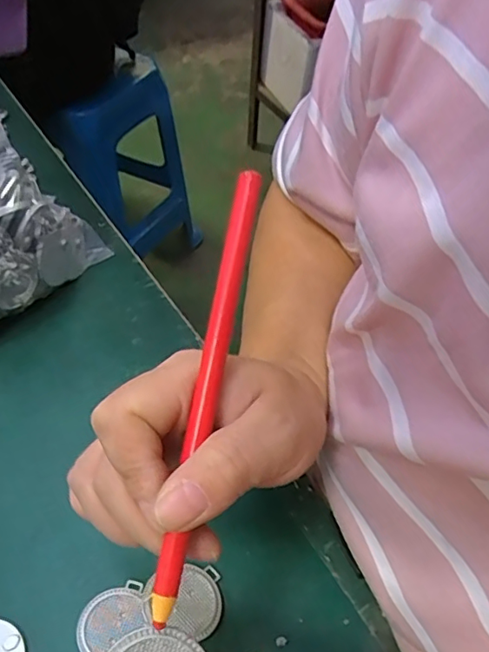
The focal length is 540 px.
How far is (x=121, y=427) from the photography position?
171 mm

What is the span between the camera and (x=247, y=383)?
0.201 meters

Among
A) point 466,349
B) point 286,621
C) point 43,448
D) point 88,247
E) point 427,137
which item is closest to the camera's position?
point 466,349

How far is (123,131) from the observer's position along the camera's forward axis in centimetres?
115.7

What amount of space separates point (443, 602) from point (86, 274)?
0.343 m

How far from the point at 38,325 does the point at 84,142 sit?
808 millimetres

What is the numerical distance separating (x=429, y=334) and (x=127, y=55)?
1.124m

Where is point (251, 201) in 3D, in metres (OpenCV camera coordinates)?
(0.002, -0.042, 0.199)

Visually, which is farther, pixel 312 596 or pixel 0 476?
pixel 0 476

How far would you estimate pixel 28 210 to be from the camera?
0.359 meters

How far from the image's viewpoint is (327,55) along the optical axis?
26.4 centimetres

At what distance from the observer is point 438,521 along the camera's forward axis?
20.0 centimetres

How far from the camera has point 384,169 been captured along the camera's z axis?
21.7 centimetres

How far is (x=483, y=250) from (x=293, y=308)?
0.118 metres

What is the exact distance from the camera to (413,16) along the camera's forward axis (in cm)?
20.0

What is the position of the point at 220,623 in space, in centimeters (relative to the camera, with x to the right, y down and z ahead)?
(-1.2, 15.2, 25.8)

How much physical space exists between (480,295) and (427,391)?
4.5 cm

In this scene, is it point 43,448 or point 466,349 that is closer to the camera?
point 466,349

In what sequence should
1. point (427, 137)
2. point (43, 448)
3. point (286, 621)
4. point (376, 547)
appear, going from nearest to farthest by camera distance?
point (427, 137) → point (376, 547) → point (286, 621) → point (43, 448)

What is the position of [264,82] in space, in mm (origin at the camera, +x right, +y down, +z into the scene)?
(46, -633, 1555)

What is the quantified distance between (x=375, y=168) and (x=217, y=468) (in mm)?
130

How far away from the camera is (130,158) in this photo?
1.337 meters

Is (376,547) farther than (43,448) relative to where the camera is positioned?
No
